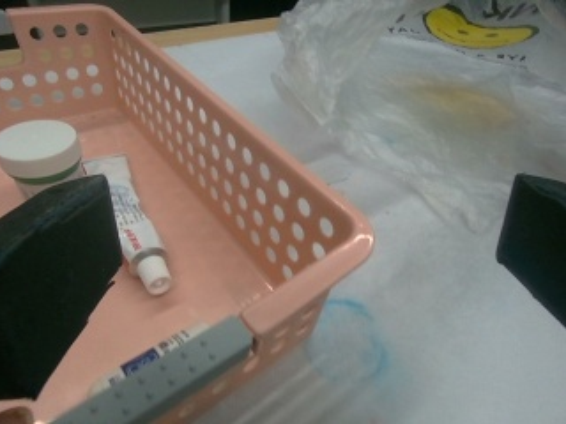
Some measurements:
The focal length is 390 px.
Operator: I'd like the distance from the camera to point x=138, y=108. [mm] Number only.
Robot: 299
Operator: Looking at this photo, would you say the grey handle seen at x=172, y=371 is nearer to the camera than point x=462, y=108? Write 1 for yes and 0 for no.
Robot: 1
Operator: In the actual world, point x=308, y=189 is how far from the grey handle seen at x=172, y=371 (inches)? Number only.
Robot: 3.7
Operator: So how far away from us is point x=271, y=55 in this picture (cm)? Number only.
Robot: 45.7
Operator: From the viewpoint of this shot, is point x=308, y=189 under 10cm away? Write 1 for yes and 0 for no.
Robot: 0
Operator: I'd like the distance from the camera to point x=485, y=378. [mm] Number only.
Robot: 197
